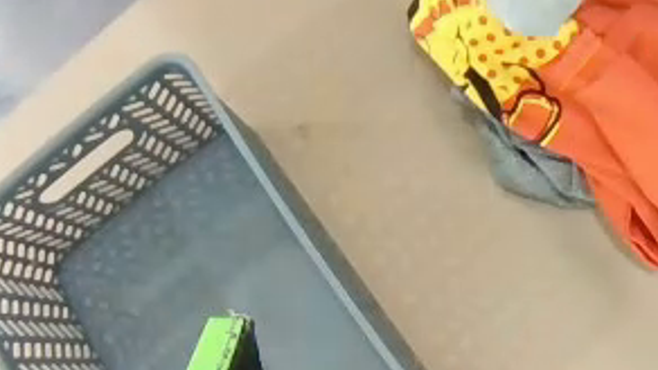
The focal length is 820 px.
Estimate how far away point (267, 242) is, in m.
0.573
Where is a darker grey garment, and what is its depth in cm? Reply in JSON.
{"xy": [528, 172], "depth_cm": 54.8}
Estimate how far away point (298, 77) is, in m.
0.612
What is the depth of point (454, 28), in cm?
54.0
